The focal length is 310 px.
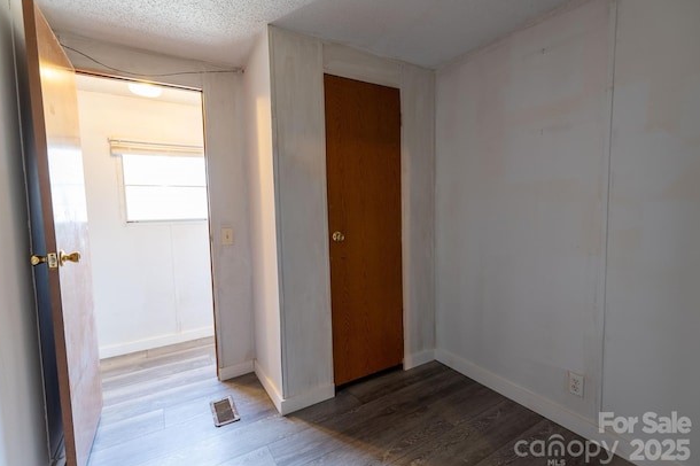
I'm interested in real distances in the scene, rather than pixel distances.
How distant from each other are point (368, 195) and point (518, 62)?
1.19 metres

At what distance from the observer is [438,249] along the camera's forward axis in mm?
2458

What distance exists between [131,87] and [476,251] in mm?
2904

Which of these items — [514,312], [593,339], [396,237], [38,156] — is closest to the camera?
[38,156]

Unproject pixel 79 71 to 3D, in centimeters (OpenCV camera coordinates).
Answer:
(-163, -97, 189)

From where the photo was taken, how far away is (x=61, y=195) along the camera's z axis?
4.58 feet

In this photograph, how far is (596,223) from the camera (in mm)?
1567

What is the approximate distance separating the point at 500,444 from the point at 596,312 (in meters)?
0.84

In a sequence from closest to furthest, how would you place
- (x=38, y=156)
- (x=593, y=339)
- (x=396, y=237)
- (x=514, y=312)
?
(x=38, y=156) < (x=593, y=339) < (x=514, y=312) < (x=396, y=237)

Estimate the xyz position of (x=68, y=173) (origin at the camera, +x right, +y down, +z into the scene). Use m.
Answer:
(-1.37, -0.29, 1.51)

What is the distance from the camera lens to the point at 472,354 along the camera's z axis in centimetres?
225

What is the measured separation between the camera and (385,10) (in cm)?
166

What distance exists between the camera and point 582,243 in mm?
1625

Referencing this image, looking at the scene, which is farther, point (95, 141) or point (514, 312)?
point (95, 141)

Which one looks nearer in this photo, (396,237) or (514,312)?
(514,312)

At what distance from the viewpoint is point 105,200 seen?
271cm

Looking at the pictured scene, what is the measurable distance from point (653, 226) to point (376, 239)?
56.2 inches

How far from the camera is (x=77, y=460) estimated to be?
52.8 inches

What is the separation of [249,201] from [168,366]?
153 cm

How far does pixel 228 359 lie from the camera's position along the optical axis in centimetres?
236

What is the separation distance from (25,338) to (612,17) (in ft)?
9.74

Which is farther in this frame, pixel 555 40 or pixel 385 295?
pixel 385 295

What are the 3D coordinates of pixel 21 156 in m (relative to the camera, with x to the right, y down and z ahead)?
(-1.46, -0.34, 1.39)
